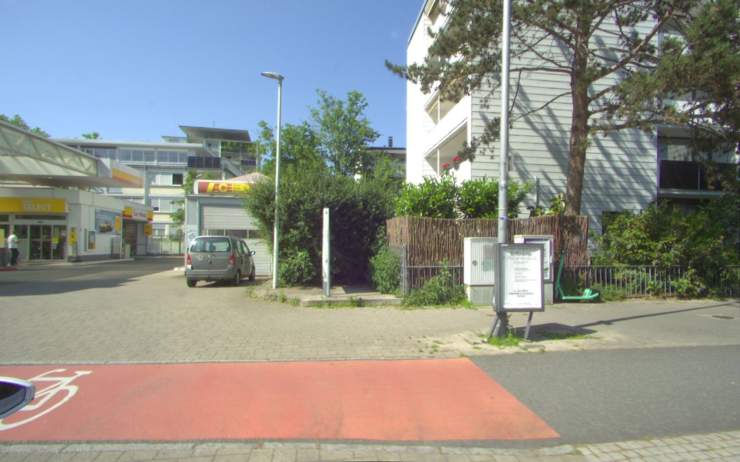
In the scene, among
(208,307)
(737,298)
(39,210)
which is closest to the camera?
(208,307)

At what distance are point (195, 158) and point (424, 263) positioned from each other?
39592mm

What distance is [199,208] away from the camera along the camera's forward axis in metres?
16.3

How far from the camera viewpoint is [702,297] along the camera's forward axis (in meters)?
9.18

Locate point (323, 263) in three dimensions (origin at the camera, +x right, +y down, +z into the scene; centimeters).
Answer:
(-122, 65, 991)

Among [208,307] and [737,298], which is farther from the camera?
[737,298]

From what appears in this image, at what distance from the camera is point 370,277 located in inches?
395

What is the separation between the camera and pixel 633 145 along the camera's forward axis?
15.3 meters

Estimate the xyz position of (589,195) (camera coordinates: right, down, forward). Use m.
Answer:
(8.73, -1.62, 15.06)

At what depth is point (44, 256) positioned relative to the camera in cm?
2294

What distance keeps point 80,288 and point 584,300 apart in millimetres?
13341

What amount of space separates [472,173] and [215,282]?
1048cm

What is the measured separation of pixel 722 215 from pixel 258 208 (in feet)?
53.7

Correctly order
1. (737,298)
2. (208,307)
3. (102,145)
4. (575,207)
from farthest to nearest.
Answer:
(102,145) → (575,207) → (737,298) → (208,307)

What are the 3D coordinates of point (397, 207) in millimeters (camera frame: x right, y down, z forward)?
(762, -835, 10848)

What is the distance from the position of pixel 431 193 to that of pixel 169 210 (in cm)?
3951

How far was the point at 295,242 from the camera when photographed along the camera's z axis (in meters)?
10.2

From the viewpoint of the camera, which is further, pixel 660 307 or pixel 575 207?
pixel 575 207

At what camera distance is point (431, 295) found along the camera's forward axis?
26.5ft

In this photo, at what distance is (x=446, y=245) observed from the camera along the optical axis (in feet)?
27.3

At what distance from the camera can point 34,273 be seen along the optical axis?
1610 cm

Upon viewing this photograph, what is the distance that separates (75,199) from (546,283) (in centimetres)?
2698

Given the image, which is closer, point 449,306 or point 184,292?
point 449,306
